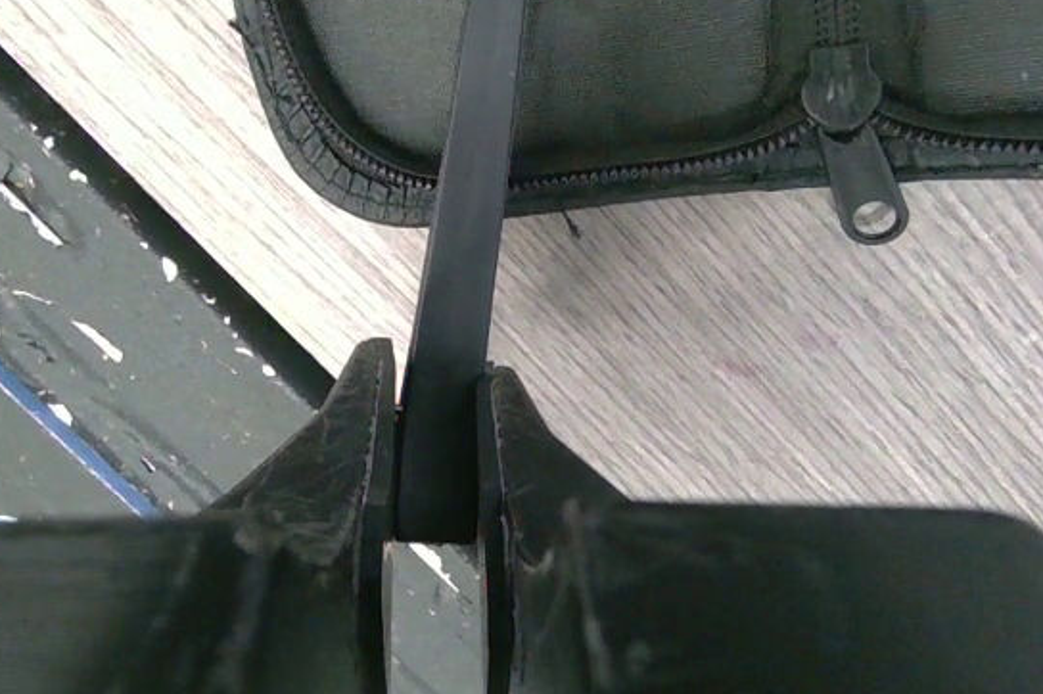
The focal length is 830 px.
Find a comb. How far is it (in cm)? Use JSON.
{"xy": [487, 108], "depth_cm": 12.7}
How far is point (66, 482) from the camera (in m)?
0.21
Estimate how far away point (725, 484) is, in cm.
17.2
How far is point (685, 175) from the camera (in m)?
0.14
